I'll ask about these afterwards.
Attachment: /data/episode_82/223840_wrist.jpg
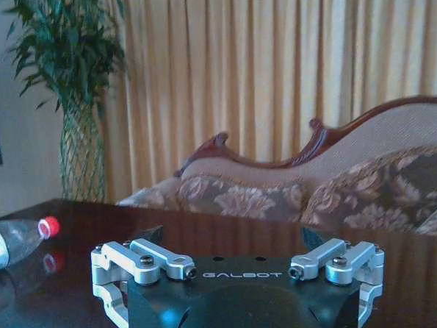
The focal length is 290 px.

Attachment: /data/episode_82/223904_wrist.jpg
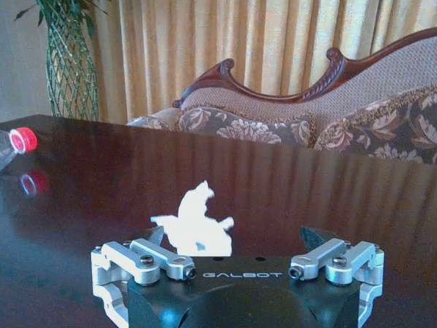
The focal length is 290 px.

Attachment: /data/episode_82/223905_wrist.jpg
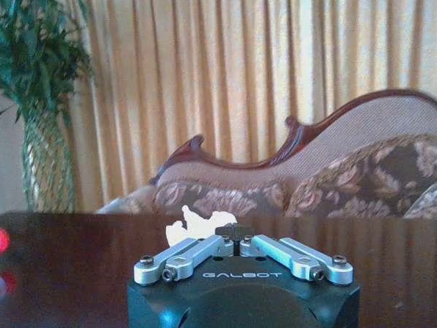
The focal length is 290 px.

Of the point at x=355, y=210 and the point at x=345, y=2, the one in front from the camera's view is the point at x=355, y=210.
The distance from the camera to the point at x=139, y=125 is 2410 millimetres.
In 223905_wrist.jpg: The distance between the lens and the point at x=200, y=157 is 1753 millimetres.
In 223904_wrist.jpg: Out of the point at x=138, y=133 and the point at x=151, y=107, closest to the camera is the point at x=138, y=133.
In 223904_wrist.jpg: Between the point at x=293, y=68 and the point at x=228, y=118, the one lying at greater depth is the point at x=293, y=68.
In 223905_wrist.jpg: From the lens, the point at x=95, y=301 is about 292 millimetres away.
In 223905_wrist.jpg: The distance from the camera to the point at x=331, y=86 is 2016 millimetres.
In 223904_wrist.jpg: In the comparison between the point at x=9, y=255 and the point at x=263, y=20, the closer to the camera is the point at x=9, y=255.
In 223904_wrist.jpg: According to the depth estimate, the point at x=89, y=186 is 327 millimetres from the camera.
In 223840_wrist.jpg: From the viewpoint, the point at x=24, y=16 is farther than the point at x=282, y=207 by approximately 401 millimetres.
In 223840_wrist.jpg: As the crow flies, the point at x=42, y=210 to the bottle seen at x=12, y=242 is 262 millimetres.
